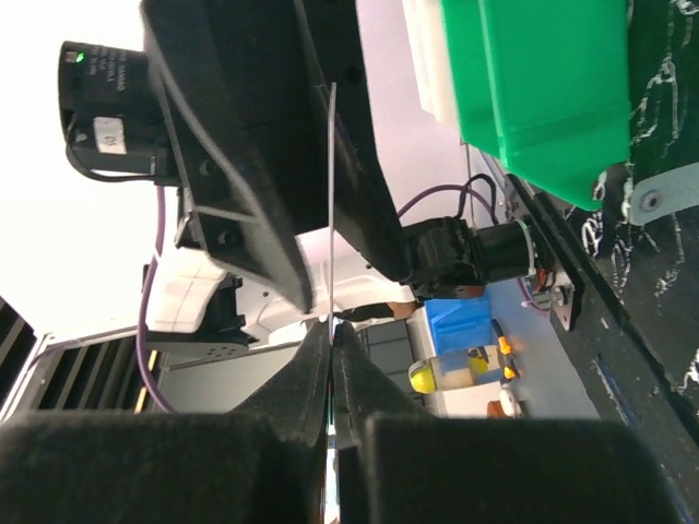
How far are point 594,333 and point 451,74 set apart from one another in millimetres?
256

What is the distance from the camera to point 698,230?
246 millimetres

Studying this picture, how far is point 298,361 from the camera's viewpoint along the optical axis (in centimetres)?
10.5

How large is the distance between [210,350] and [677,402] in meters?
0.419

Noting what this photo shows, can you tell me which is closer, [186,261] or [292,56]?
[292,56]

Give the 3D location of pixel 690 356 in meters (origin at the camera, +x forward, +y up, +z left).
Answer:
(0.276, -0.055, -0.198)

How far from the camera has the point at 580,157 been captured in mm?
288

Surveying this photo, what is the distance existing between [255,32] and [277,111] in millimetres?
28

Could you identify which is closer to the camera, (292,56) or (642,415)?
(292,56)

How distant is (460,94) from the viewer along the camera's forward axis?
37.7 centimetres

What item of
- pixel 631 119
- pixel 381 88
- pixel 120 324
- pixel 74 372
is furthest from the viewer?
pixel 74 372

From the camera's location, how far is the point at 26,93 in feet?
2.164

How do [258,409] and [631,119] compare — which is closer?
[258,409]

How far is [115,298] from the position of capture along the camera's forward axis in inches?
36.14

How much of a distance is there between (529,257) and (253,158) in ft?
1.365

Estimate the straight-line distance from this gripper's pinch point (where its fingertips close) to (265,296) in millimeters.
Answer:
377

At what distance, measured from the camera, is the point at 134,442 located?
3.1 cm

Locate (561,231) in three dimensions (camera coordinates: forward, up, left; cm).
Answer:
(44.7, 2.8, -19.8)

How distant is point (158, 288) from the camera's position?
1.404 feet

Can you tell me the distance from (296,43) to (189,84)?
0.047 meters

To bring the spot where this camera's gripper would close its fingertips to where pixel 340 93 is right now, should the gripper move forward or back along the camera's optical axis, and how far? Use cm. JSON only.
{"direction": "forward", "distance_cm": 2.2}

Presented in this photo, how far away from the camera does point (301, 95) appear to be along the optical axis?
0.178 m

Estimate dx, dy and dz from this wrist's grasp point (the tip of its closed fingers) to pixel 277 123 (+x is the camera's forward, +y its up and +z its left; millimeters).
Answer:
(29, 71, 16)

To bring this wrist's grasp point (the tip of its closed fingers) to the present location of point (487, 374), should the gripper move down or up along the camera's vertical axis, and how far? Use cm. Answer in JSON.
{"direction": "down", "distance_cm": 19.5}

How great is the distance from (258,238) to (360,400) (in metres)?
0.095

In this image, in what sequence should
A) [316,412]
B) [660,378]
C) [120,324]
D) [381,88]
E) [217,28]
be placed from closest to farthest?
[316,412] → [217,28] → [660,378] → [381,88] → [120,324]

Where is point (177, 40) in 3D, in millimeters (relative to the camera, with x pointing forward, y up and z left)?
(150, 71, 55)
